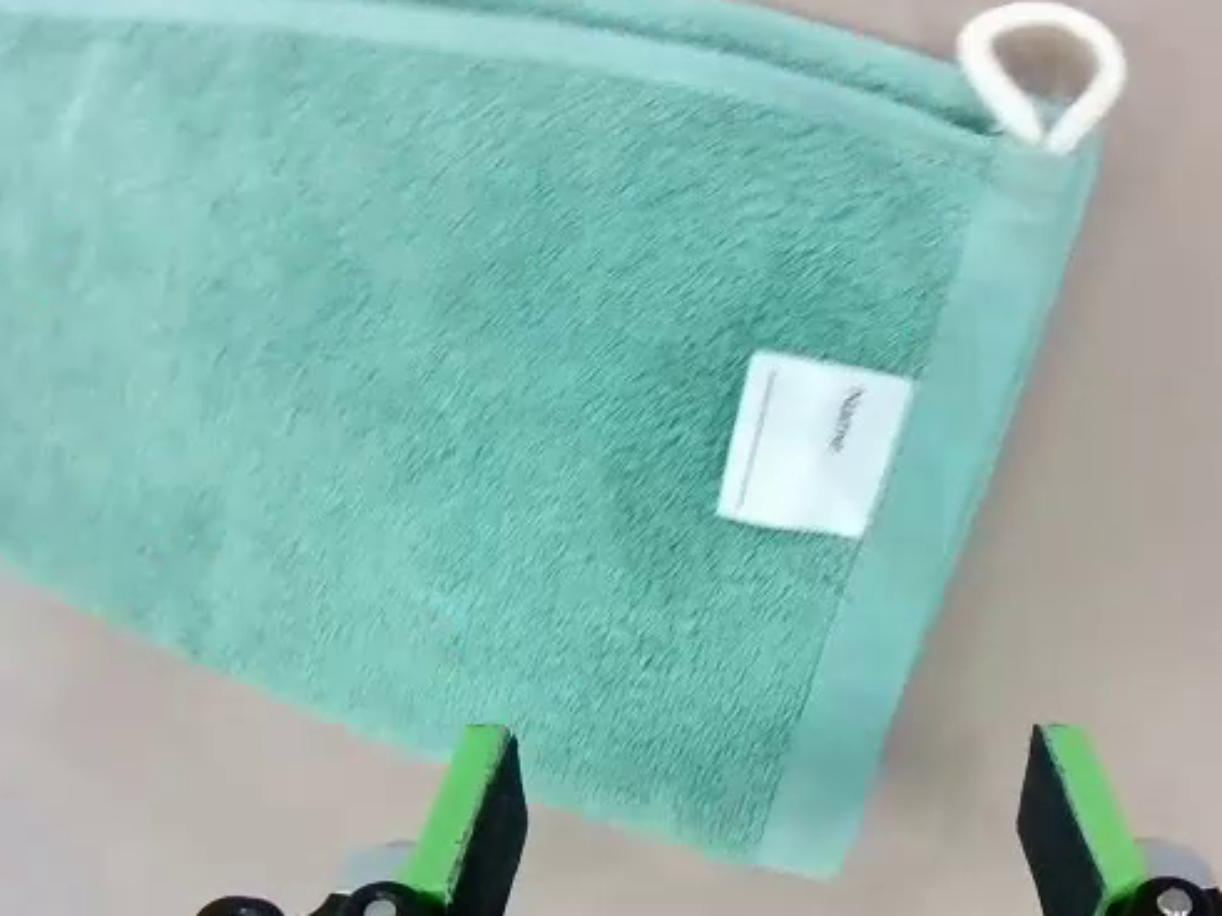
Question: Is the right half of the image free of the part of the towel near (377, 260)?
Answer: yes

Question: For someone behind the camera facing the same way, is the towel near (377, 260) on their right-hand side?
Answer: no

